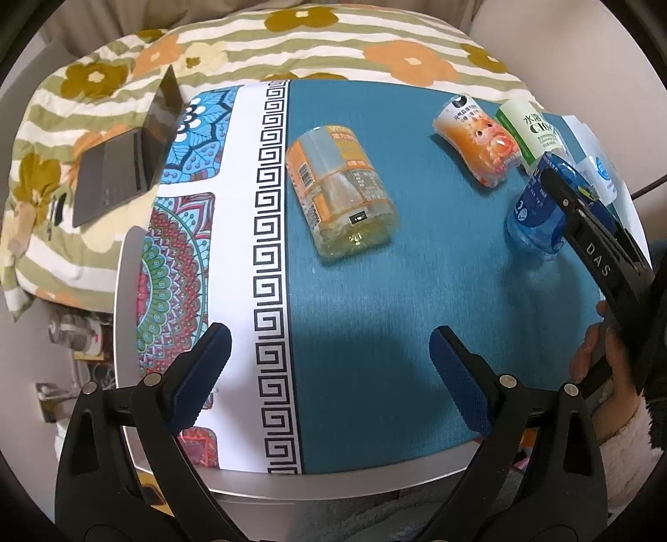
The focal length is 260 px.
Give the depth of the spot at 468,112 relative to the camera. The camera is 18.9 cm from the spot at 468,112.
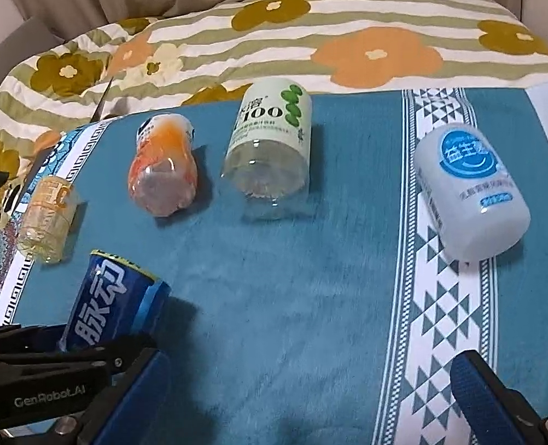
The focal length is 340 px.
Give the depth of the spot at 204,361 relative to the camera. The camera is 21.0 cm from the spot at 204,361.
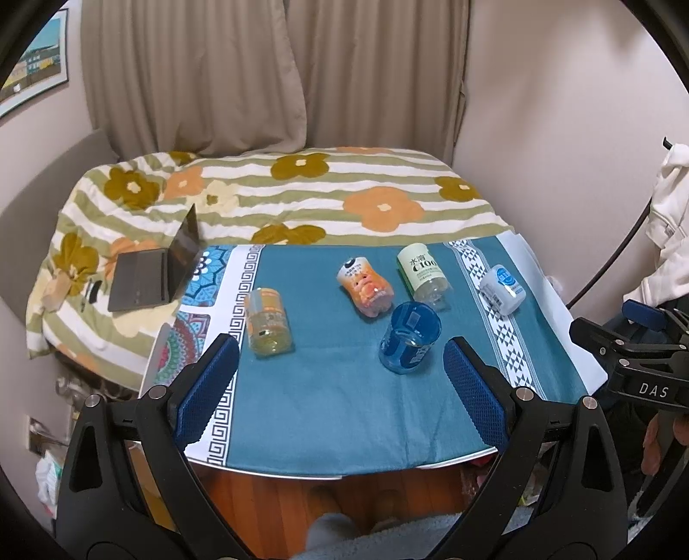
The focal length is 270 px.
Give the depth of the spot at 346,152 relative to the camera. The camera is 124.7 cm from the spot at 346,152.
